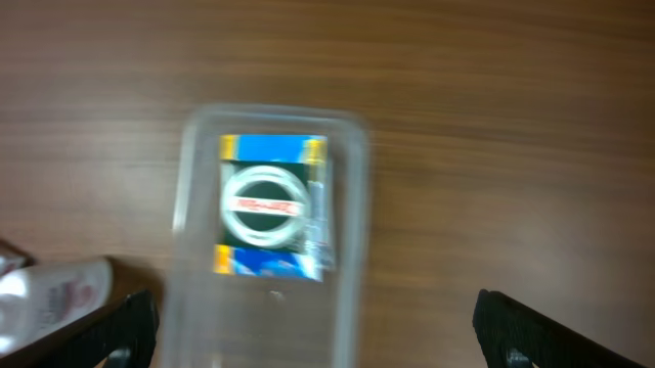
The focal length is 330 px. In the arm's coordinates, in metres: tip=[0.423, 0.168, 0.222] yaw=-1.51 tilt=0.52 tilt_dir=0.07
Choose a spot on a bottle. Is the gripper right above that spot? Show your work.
Bottle: at (51, 292)
Spot straight below the gripper: (326, 240)
Gap right in the image ~ -0.217 m
Gap up in the image ~ -0.038 m
Image right, in the arm's axes = (cos(yaw), sin(yaw)) = (cos(-1.51), sin(-1.51)) = (0.061, -0.998)
Image up, in the arm's axes = (-sin(yaw), cos(yaw)) = (0.998, 0.061)
Move = gap right * image right + gap up * image up = -0.217 * (0.061, -0.998) + (-0.038) * (0.998, 0.061) = (-0.051, 0.214) m
Goal = tip + move = (0.423, 0.168) + (-0.051, 0.214) = (0.372, 0.382) m
Distance to move = sqrt((-0.051)**2 + 0.214**2) = 0.220 m
Lined up (within 0.02 m)? 0.220 >= 0.02, so no
